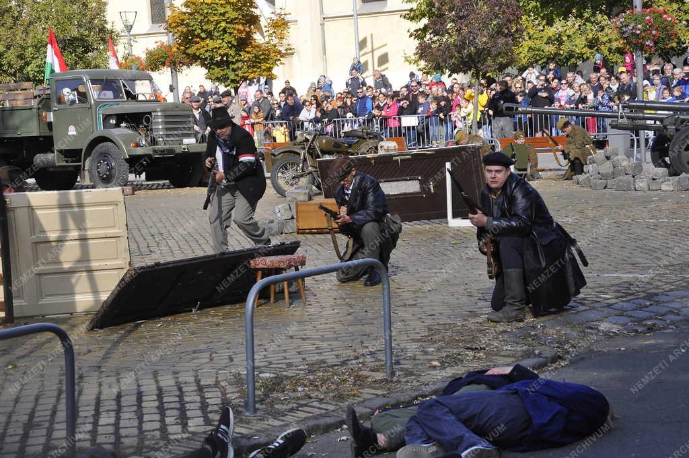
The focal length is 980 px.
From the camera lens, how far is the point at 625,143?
21312 millimetres

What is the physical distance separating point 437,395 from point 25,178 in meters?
19.9

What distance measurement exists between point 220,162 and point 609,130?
1338 centimetres

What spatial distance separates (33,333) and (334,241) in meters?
6.66

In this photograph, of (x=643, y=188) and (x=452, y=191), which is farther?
(x=643, y=188)

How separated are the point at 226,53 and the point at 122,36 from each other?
2246 cm

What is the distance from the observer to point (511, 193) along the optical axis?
26.6ft

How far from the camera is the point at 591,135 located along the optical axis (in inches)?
856

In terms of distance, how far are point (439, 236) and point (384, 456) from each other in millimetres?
9008

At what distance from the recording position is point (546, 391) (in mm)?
5180

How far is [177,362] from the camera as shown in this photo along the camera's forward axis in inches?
285

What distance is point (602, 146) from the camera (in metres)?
22.3

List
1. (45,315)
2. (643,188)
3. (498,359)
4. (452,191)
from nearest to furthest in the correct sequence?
1. (498,359)
2. (45,315)
3. (452,191)
4. (643,188)

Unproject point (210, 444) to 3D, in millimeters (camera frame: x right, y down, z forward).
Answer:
(-665, 1069, 4875)

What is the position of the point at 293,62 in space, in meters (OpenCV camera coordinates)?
(-2.41, -7.90, 46.69)

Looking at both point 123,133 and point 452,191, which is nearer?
point 452,191

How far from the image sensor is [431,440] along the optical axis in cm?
498

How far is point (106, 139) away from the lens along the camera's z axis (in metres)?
22.1

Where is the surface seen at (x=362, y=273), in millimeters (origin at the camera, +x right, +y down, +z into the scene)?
(191, 479, 10523)

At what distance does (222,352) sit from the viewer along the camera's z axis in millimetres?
7504

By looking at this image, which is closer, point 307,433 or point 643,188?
point 307,433

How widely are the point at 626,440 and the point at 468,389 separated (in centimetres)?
87

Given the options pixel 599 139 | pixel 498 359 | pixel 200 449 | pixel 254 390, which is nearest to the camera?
pixel 200 449
